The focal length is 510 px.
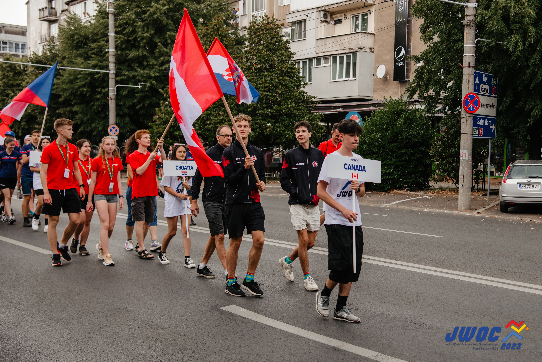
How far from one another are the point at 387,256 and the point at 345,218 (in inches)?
138

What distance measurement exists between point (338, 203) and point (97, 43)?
3131 centimetres

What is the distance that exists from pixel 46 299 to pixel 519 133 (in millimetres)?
15626

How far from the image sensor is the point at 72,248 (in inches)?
321

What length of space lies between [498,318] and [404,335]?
3.62 feet

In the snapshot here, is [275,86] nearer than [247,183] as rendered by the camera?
No

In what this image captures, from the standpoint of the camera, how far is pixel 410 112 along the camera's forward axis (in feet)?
67.2

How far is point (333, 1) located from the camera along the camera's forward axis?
103 feet

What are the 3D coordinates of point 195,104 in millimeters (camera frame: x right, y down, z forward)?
(-909, -920, 6172)

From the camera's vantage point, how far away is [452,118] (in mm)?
19188

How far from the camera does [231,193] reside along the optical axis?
576cm

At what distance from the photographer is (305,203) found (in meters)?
6.11

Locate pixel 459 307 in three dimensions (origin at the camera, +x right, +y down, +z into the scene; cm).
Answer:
(193, 129, 525)

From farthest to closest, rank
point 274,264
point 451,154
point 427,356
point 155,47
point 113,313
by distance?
point 155,47, point 451,154, point 274,264, point 113,313, point 427,356

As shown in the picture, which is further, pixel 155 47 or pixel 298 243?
pixel 155 47

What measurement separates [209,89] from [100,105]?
29114mm

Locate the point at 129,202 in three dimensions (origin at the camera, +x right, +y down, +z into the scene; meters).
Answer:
(-2.56, 0.38, 9.27)

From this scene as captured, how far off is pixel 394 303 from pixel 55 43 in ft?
159

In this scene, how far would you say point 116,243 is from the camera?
9.09 m

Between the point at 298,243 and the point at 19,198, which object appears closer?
the point at 298,243

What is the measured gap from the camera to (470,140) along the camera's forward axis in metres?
14.9

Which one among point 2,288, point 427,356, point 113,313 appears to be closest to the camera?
point 427,356

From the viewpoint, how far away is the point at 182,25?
645 centimetres
